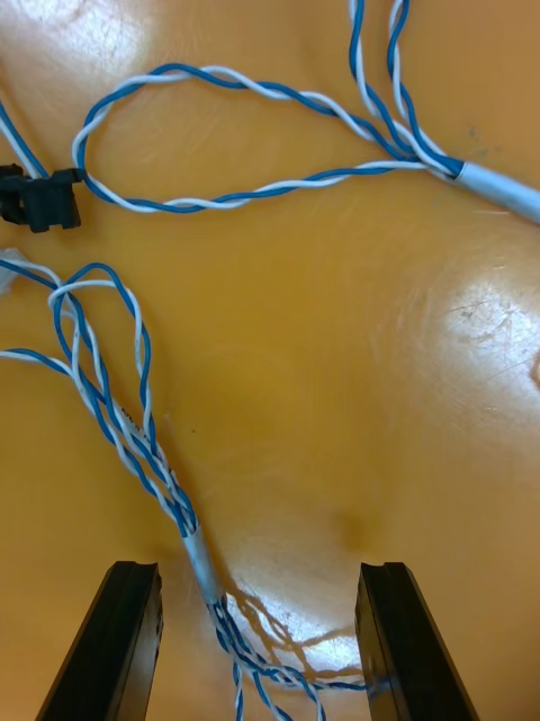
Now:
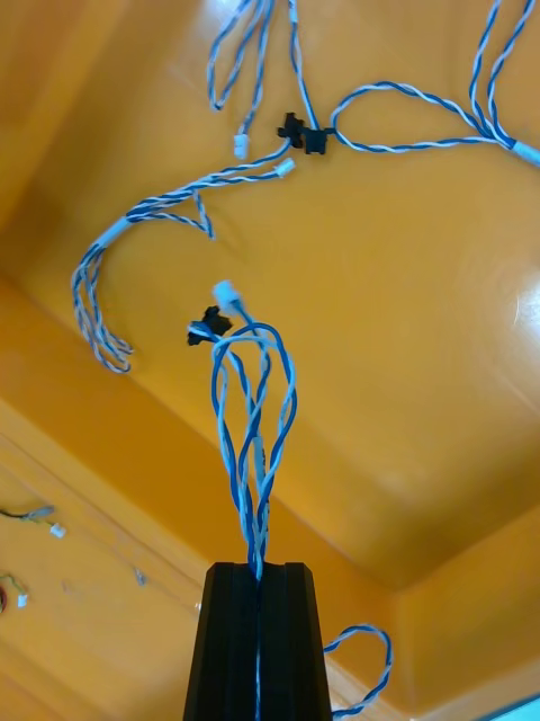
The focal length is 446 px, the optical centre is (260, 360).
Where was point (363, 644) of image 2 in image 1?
out of view
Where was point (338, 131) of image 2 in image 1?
[90, 176]
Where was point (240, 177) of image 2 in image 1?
out of view
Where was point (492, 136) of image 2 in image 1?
[414, 157]
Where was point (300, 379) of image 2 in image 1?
hidden
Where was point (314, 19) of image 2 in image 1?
out of view
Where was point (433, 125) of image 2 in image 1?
[291, 146]
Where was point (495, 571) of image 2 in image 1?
out of view
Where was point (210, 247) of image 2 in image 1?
out of view
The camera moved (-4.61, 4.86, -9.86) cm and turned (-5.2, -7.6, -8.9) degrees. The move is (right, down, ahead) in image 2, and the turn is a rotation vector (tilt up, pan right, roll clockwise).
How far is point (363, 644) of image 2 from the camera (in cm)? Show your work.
Same point in image 1: out of view, so can't triangulate
Estimated depth ~ 22.4 cm
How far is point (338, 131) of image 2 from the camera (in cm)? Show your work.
Same point in image 1: (90, 176)
Lens distortion: small
Corrected for the turn = (90, 176) rotated by (5.2, 7.6, 8.9) degrees = (182, 115)
Parallax in x = 182 - 338 = -156 px
Pixels from centre = 182 - 260 = -78 px
Depth = (focal length * move right - pixels from centre * move ahead) / parallax = (446 * (-4.61) - (-78) * (-9.86)) / (-156) = (-2056.06 - 769.08) / (-156) = -2825.14 / (-156) = 18.1 cm
